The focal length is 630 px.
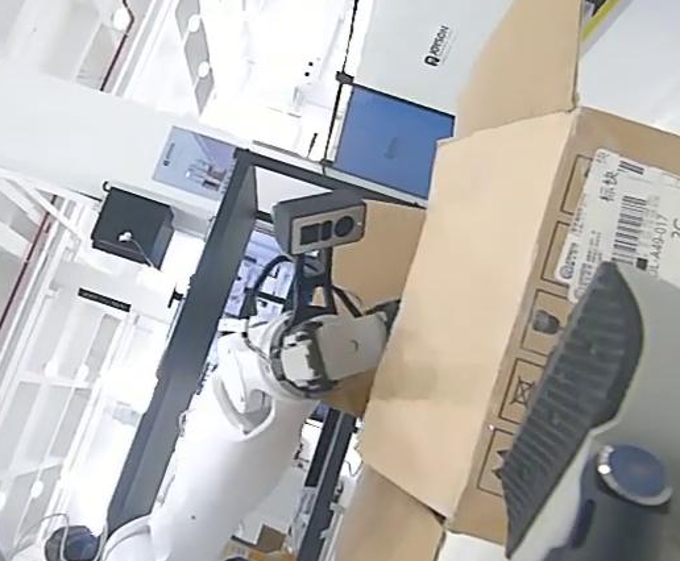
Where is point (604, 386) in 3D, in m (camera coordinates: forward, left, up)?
(0.086, -0.034, -0.014)

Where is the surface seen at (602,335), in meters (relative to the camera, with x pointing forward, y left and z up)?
(0.093, -0.036, -0.008)

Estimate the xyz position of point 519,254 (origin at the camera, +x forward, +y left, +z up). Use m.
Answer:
(0.356, -0.096, 0.012)

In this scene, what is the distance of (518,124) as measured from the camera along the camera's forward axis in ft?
1.322

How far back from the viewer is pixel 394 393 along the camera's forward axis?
45.0cm

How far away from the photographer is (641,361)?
0.084 meters

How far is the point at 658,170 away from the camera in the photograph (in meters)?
0.350

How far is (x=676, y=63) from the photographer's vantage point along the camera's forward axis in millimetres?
2046

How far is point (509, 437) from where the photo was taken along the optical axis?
34.0cm

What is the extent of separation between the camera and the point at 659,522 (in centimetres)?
7.5

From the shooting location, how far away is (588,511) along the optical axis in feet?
0.245

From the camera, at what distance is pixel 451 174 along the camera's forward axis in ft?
1.558
